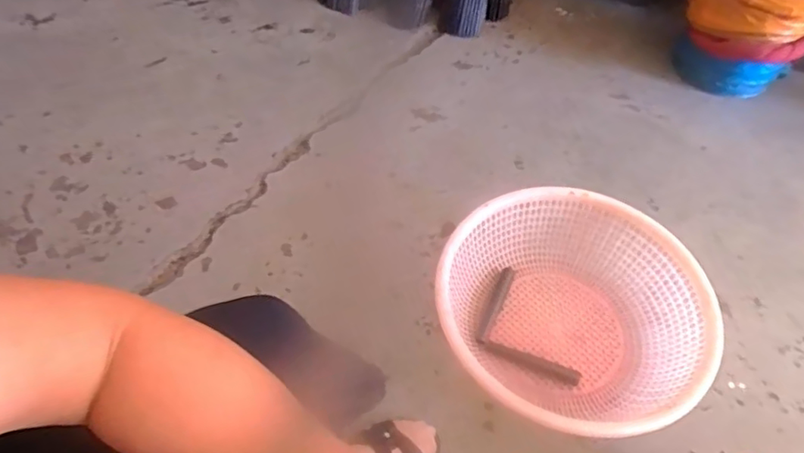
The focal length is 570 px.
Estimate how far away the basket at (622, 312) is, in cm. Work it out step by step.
Edge pixels: (437, 313), (722, 313)
Real size ≈ 45.1 cm
Size in the image = 722 − 437 = 285 px
Depth = focal length × real size / size in the image = 570 × 45.1 / 285 = 90.2 cm
